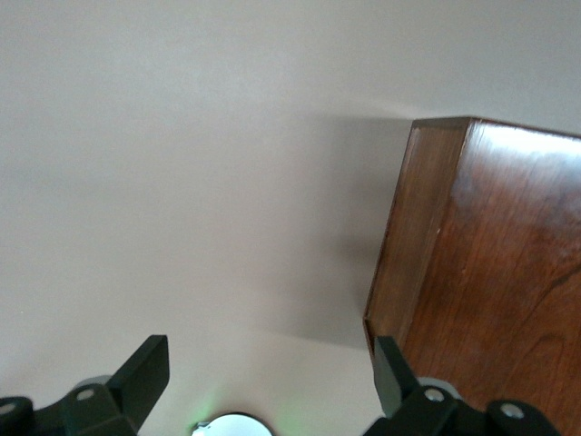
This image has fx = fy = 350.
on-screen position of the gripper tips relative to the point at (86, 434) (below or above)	above
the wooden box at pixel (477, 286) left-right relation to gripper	right
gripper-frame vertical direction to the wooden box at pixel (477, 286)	down
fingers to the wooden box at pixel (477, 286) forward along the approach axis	204 mm
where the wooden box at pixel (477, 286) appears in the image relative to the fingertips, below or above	above
